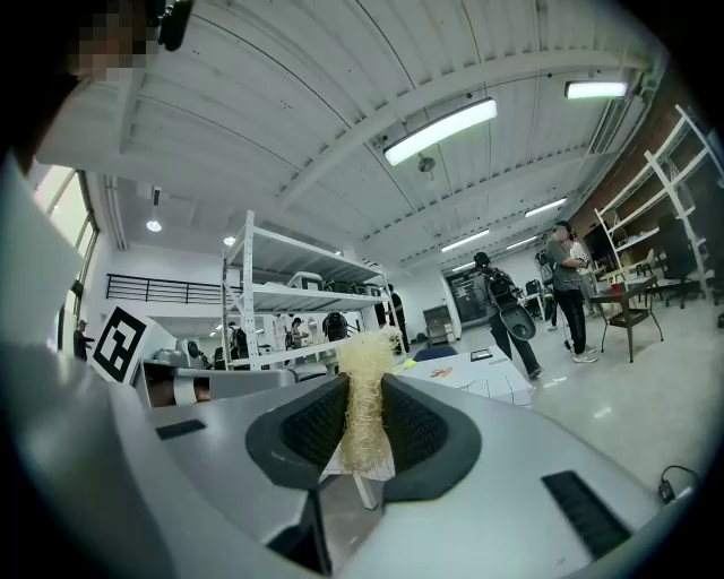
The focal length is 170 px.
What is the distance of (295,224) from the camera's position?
235.0cm

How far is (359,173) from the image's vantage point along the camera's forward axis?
1944mm

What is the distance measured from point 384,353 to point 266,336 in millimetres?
5979

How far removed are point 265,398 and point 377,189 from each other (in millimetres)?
2722

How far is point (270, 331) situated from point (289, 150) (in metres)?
5.160

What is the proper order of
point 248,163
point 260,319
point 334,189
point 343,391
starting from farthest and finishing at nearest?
point 260,319 > point 334,189 > point 248,163 > point 343,391

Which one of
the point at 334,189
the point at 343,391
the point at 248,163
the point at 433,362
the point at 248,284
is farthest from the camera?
the point at 334,189

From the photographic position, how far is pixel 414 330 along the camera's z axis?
17.532ft

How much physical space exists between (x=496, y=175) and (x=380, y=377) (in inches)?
144.53

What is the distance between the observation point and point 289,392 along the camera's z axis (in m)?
0.073

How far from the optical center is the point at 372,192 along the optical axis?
2.333 meters

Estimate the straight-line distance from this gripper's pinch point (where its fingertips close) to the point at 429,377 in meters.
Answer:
0.792

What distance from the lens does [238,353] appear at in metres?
2.964

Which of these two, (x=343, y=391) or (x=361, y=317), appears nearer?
(x=343, y=391)

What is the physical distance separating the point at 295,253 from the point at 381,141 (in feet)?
5.116

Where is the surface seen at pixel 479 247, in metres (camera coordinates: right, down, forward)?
(3.243, -1.289, 4.283)

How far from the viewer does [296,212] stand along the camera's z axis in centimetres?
227.0

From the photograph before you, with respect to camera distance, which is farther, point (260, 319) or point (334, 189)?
point (260, 319)

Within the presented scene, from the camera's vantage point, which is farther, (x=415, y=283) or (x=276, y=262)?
(x=415, y=283)

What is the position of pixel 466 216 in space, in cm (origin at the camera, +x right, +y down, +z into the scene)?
(225.0, -168.7, 330.5)

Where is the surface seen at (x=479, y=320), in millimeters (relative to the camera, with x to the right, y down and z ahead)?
(3404, 858, 4549)

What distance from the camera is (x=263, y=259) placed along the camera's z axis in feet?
4.619

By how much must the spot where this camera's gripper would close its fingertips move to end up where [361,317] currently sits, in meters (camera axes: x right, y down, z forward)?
(-0.062, 0.361, 2.672)

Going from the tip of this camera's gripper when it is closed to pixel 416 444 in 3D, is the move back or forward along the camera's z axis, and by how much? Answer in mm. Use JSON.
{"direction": "back", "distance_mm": 41}

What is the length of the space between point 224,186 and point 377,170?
1897mm

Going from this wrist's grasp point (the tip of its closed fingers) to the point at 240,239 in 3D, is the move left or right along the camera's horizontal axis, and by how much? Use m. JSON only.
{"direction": "left", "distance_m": 0.933}

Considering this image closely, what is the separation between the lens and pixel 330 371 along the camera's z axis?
1.440m
